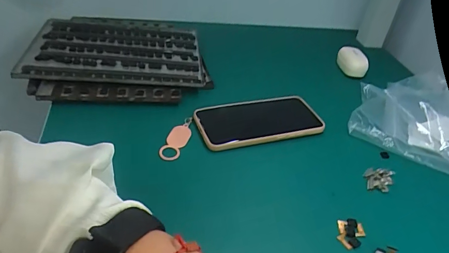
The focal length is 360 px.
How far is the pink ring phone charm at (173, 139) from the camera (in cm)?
43.6
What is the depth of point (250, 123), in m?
0.47
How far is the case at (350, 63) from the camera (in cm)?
63.1
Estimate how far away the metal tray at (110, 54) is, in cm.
55.1
